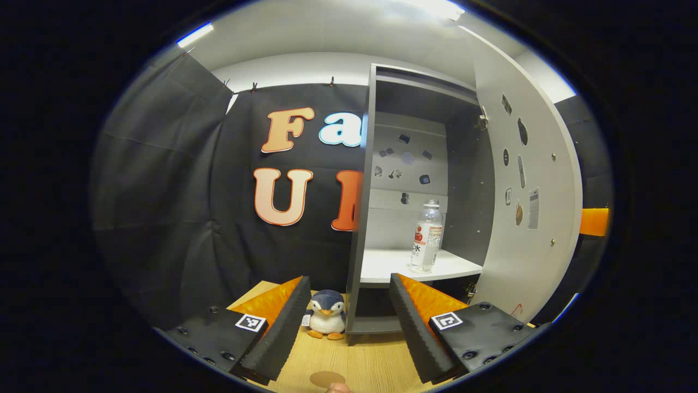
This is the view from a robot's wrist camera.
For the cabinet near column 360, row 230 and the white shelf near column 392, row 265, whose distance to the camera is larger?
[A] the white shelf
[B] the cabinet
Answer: A
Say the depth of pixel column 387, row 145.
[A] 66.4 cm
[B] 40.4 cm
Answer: A
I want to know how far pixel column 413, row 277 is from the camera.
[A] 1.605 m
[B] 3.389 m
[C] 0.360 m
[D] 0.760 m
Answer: C
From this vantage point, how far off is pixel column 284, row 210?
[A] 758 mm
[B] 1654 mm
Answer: A
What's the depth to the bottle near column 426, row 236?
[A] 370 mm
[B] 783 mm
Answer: A
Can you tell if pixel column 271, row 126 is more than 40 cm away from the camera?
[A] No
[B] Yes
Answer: B
